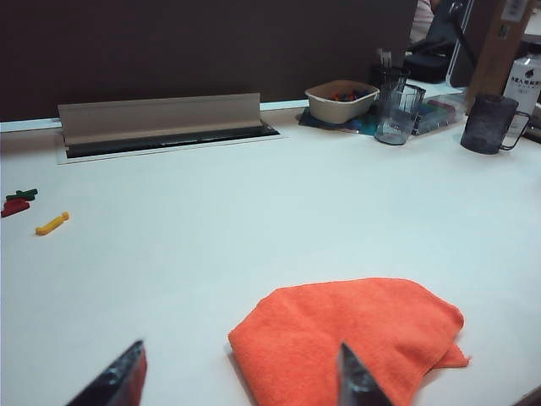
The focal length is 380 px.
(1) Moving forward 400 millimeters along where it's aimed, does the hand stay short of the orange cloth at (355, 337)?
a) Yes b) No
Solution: b) No
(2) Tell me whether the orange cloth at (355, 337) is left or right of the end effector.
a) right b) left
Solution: a) right
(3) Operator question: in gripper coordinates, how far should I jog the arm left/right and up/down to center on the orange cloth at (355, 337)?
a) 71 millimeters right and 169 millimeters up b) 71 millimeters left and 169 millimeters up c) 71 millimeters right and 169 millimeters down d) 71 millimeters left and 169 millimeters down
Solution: c) 71 millimeters right and 169 millimeters down
